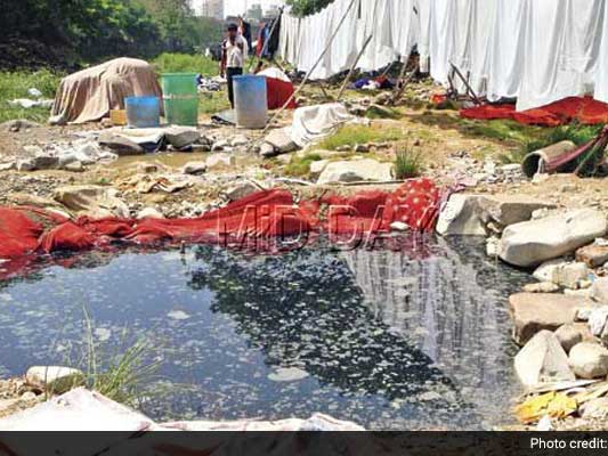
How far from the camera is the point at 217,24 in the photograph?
168 feet

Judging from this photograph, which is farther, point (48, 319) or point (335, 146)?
point (335, 146)

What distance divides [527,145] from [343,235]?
2214 mm

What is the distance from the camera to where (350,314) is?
4030mm

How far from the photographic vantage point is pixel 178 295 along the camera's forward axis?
4358mm

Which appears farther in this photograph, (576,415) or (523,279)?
(523,279)

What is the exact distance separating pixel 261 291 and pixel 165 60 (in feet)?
51.0

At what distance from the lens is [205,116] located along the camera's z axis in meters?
11.1

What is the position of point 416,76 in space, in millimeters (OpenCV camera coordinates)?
(2240, -2997, 14771)

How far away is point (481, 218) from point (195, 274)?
6.95 ft

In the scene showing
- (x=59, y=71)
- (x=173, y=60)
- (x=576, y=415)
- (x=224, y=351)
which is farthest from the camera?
(x=173, y=60)

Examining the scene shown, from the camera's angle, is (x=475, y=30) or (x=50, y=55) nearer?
(x=475, y=30)

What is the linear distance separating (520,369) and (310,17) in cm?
1176

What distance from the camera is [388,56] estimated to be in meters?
9.87

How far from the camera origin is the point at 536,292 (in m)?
4.14

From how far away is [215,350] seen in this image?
3.58 meters

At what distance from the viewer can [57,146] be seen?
8425 millimetres

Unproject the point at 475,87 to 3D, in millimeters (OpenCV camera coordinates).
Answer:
(1751, -1442, 7606)

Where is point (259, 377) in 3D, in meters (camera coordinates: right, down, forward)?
(-0.19, 0.66, 3.28)

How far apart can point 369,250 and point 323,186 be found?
107 centimetres

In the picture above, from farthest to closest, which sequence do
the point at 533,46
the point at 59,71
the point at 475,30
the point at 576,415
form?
the point at 59,71, the point at 475,30, the point at 533,46, the point at 576,415

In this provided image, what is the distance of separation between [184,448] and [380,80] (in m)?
12.1

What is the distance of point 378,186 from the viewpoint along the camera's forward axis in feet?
19.8
